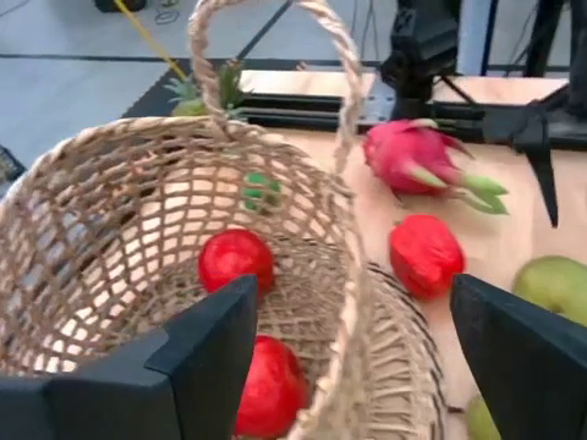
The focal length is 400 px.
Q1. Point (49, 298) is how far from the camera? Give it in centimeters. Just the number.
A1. 38.7

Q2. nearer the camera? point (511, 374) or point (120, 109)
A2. point (511, 374)

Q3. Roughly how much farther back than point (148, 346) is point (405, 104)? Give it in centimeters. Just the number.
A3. 49.8

